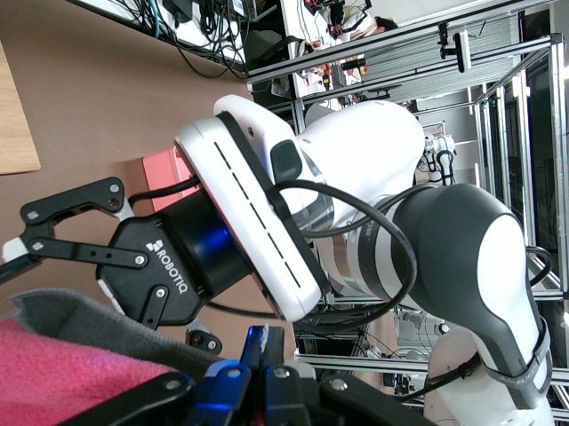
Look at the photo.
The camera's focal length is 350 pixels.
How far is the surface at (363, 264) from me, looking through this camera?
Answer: Estimated at 0.303 m.
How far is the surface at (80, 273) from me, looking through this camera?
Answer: Estimated at 0.628 m.
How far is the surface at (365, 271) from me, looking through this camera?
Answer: Estimated at 0.303 m.
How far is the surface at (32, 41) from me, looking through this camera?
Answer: Estimated at 0.601 m.
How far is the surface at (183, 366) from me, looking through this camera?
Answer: Estimated at 0.184 m.
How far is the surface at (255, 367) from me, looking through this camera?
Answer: Estimated at 0.127 m.
